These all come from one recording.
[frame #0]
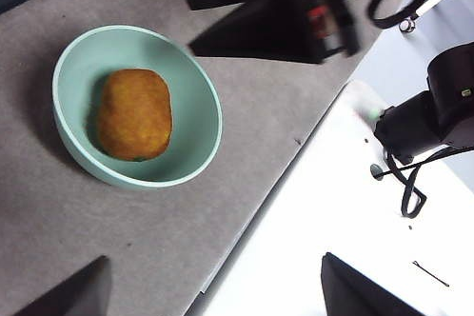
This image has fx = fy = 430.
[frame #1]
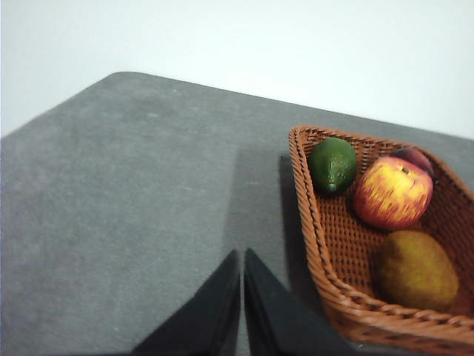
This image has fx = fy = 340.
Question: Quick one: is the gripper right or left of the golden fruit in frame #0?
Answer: right

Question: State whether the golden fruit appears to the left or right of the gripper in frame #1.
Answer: right

